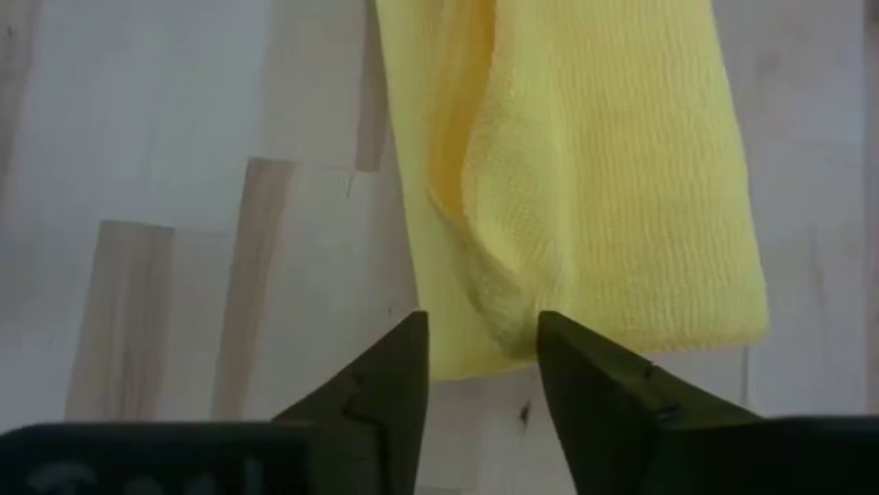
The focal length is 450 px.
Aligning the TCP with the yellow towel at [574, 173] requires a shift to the right.
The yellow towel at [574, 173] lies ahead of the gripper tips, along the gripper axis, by 3.8 cm.
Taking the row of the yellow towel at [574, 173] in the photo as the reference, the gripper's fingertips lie below it.
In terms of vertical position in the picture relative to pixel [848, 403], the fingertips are further up.
